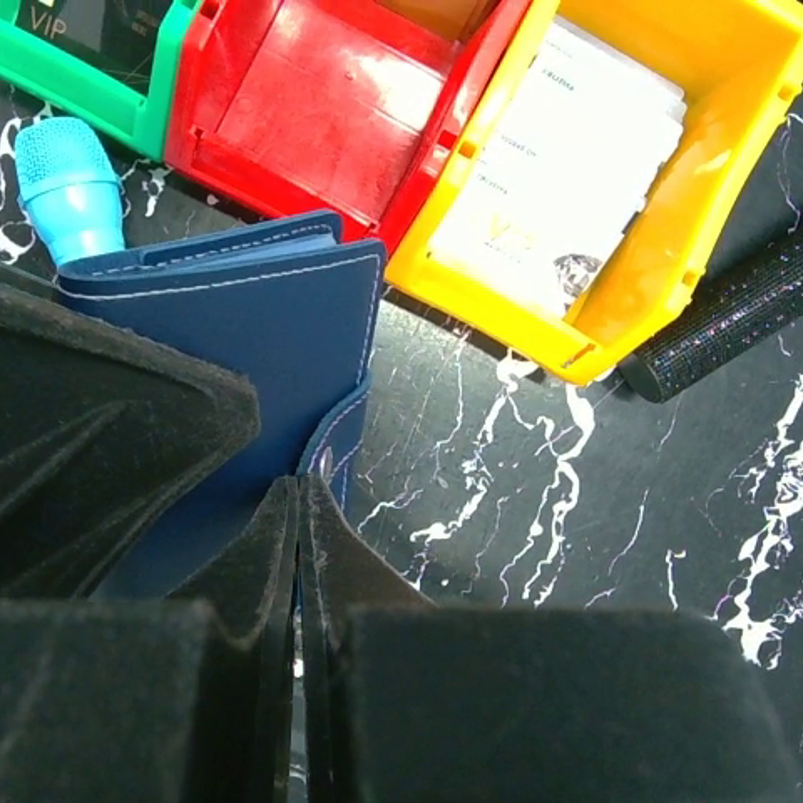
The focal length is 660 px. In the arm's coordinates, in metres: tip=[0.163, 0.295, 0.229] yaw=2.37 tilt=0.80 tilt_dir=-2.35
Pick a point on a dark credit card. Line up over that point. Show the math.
Dark credit card: pixel (111, 34)
Where the gripper would land: (299, 420)
Error right in the image: about -0.098 m
Error up in the image: about 0.201 m
Image right, in the arm's axes = (cos(yaw), sin(yaw)) = (cos(2.37), sin(2.37)) = (-0.717, 0.697)
Image up, in the arm's axes = (-sin(yaw), cos(yaw)) = (-0.697, -0.717)
Move = error right * image right + error up * image up = -0.098 * (-0.717, 0.697) + 0.201 * (-0.697, -0.717) = (-0.070, -0.212) m
Target = tip + move = (0.163, 0.295) + (-0.070, -0.212) = (0.093, 0.083) m
Length of the move = sqrt((-0.070)^2 + (-0.212)^2) = 0.223 m
Already lined up (within 0.02 m)? 0.223 >= 0.02, so no
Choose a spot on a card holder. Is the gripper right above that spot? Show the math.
Card holder: pixel (275, 301)
Where the gripper would land: (299, 420)
Error right in the image: about -0.004 m
Error up in the image: about 0.042 m
Image right, in the arm's axes = (cos(yaw), sin(yaw)) = (cos(2.37), sin(2.37)) = (-0.717, 0.697)
Image up, in the arm's axes = (-sin(yaw), cos(yaw)) = (-0.697, -0.717)
Move = error right * image right + error up * image up = -0.004 * (-0.717, 0.697) + 0.042 * (-0.697, -0.717) = (-0.026, -0.033) m
Target = tip + move = (0.163, 0.295) + (-0.026, -0.033) = (0.137, 0.262) m
Length of the move = sqrt((-0.026)^2 + (-0.033)^2) = 0.042 m
Lined up (within 0.02 m)? 0.042 >= 0.02, so no
